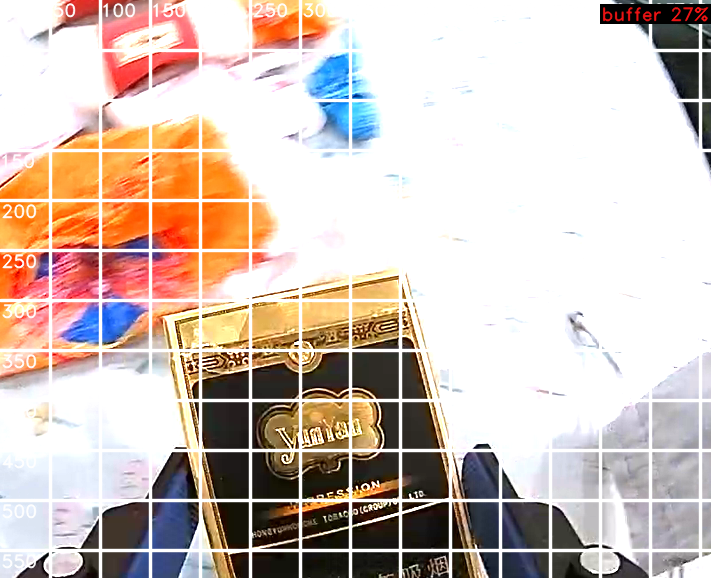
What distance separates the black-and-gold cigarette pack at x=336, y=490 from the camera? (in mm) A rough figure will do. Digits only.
107
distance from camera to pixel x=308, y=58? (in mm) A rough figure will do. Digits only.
301
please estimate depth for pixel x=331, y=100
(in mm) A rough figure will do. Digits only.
267
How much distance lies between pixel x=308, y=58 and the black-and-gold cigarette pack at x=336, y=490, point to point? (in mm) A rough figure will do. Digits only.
264
